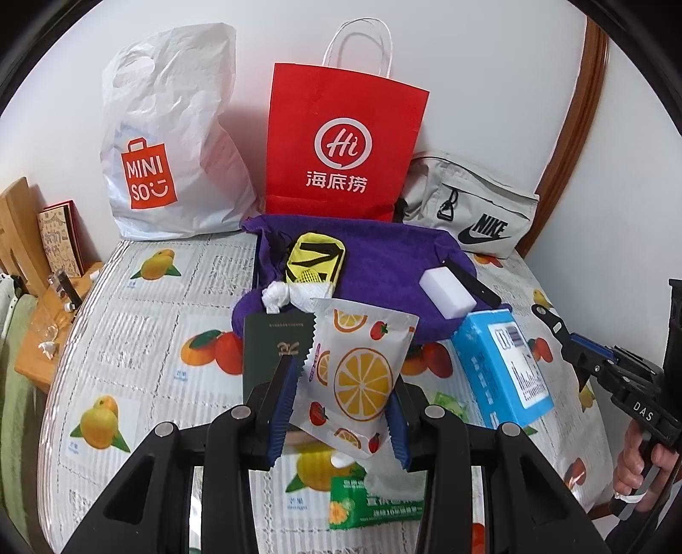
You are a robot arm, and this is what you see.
Weighing pixel <193, 268> against pixel <538, 406> for camera distance, the nearer is pixel <538, 406>.
By my estimate, pixel <289, 101> is 28.8 centimeters from the camera.
For pixel <286, 477> versus pixel <446, 233>, closer to the camera is pixel <286, 477>.
Comparing how far pixel <167, 390> and pixel <408, 206> are from the camera, the nearer is pixel <167, 390>.
